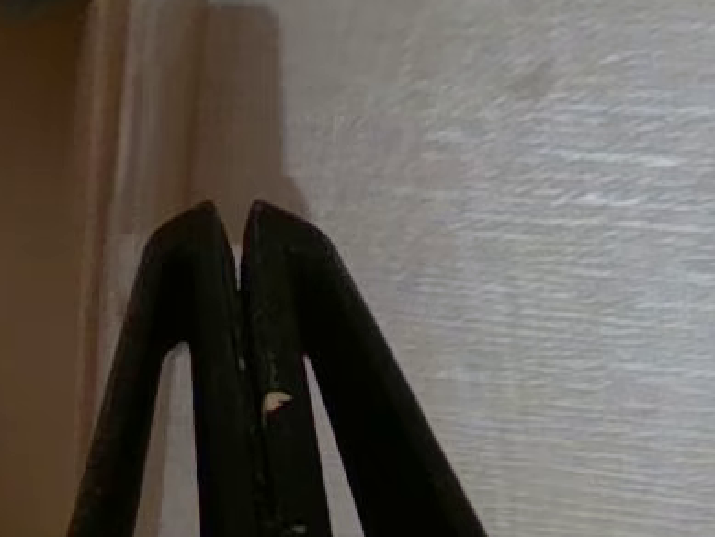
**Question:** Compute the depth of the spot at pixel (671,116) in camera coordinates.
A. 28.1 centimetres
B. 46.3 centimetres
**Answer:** A

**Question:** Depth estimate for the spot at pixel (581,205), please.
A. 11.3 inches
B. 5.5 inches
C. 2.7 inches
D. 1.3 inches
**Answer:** A

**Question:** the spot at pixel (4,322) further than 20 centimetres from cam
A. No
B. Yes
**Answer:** B

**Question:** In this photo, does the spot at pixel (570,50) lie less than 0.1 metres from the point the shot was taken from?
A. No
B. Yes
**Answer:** A

